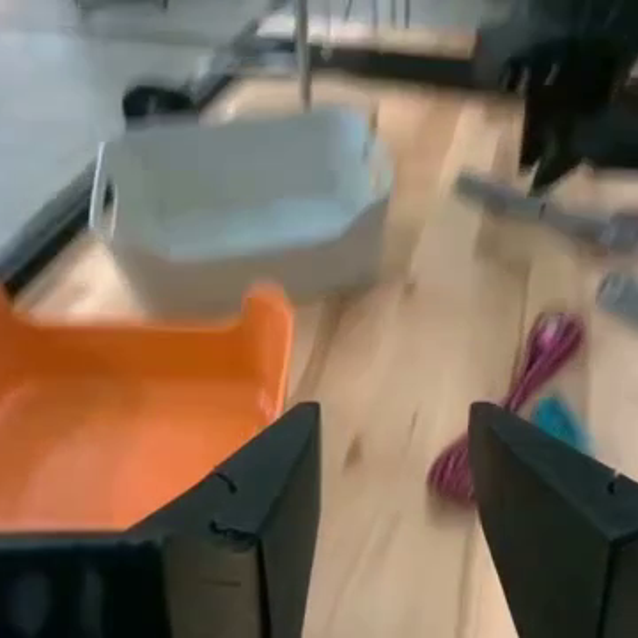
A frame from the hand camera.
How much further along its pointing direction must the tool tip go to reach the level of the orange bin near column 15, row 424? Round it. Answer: 8 inches
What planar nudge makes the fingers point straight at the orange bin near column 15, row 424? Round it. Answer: left: 8 inches / down: 5 inches
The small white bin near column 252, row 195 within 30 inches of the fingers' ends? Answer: yes
